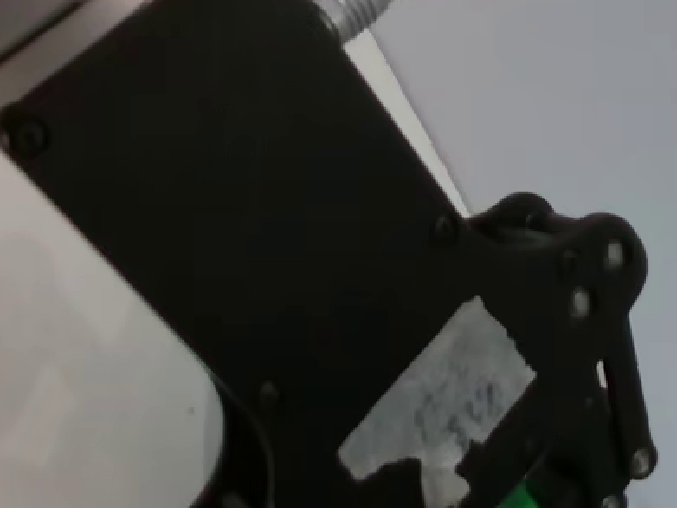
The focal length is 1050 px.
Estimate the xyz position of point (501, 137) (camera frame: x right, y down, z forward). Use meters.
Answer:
(0.080, -0.057, 0.511)

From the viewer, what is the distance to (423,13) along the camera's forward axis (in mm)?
553

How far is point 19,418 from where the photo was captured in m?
0.27

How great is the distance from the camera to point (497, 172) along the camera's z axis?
513 mm

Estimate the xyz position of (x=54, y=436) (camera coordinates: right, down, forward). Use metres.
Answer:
(-0.072, 0.046, 0.277)

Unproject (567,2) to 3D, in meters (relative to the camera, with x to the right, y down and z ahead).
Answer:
(0.107, -0.118, 0.484)

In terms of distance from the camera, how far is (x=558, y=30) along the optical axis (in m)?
0.49

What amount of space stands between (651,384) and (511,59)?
0.17 m

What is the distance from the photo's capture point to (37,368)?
28.5 cm

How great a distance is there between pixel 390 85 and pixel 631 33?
0.469 feet

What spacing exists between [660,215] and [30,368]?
277 mm

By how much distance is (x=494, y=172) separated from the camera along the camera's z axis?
0.51 metres

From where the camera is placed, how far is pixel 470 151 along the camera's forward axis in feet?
1.73

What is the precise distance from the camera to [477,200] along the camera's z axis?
52.3cm

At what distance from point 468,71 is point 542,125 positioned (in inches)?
2.23

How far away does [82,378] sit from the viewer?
0.958 feet

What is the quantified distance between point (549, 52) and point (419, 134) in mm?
86
